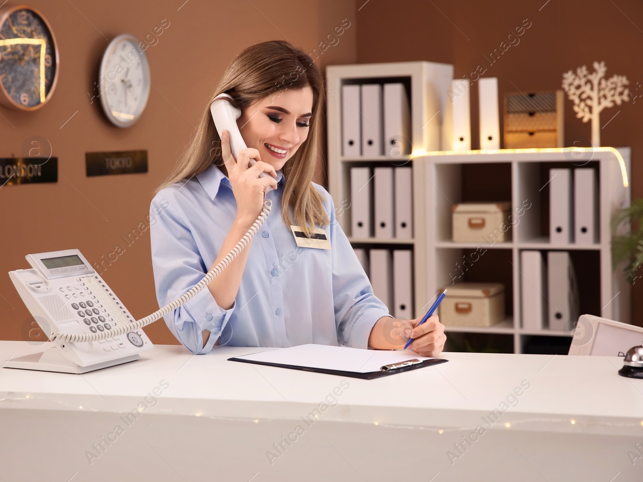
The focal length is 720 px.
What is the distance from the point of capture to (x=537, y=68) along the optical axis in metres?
4.17

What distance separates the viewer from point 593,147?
3.68 m

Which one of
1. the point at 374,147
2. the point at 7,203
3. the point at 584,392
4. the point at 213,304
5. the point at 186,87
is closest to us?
the point at 584,392

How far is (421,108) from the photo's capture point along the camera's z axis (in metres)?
3.85

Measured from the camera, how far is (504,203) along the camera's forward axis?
3777 mm

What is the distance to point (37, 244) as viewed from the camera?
7.62 ft

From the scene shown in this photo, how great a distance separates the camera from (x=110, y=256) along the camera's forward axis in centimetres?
268

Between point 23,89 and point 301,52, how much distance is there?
3.29ft

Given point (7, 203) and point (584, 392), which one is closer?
point (584, 392)

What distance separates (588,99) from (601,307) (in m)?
1.19

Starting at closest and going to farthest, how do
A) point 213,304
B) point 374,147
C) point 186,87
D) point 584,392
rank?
point 584,392, point 213,304, point 186,87, point 374,147

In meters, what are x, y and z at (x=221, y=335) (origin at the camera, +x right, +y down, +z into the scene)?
(-0.22, 0.21, 1.57)

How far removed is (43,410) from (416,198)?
297 centimetres

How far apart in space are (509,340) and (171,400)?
3256 millimetres

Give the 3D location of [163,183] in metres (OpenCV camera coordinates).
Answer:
(-0.38, -0.14, 1.71)

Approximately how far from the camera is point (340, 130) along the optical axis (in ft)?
13.2

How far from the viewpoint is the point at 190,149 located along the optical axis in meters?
1.72

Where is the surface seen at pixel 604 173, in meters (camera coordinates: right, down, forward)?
(1.38, -0.33, 3.54)

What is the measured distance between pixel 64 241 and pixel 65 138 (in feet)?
1.14

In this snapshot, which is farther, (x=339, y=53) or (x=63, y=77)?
(x=339, y=53)

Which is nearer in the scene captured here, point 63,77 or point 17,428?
point 17,428

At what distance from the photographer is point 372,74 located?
12.9 ft

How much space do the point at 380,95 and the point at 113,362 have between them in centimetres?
295
